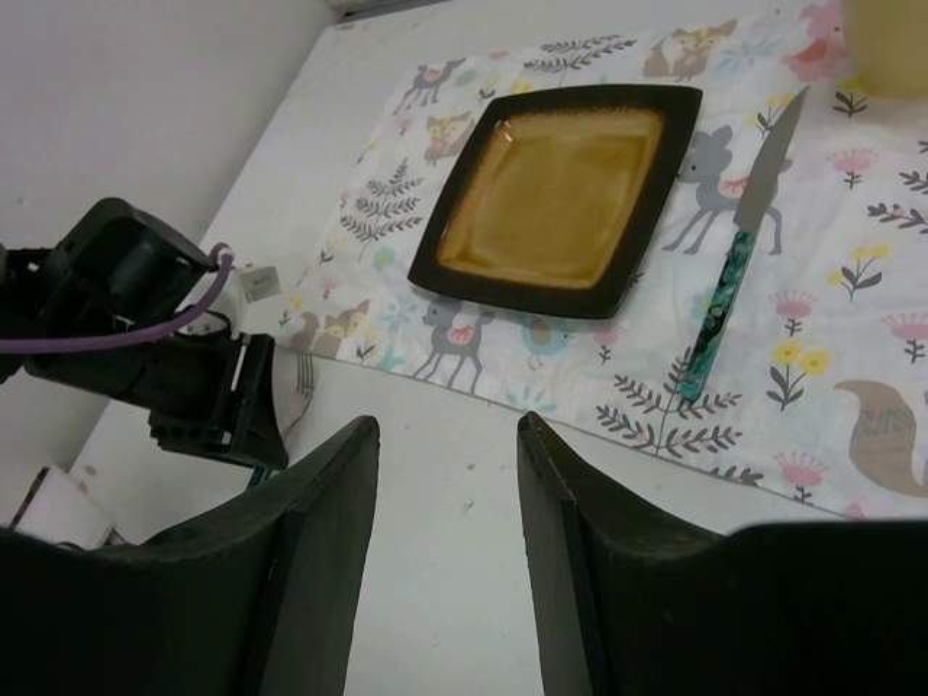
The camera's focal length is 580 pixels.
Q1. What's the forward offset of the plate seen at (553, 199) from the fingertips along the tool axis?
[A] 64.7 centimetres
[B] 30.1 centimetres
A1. [B] 30.1 centimetres

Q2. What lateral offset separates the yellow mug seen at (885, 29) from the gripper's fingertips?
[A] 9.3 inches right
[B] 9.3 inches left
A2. [A] 9.3 inches right

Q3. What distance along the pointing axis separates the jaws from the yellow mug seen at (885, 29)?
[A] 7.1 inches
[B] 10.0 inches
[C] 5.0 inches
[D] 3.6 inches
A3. [B] 10.0 inches

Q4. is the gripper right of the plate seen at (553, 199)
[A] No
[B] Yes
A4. [A] No

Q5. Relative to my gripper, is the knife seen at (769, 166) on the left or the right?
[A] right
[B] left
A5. [A] right

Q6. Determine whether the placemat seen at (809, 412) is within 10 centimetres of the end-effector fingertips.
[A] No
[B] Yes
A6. [A] No

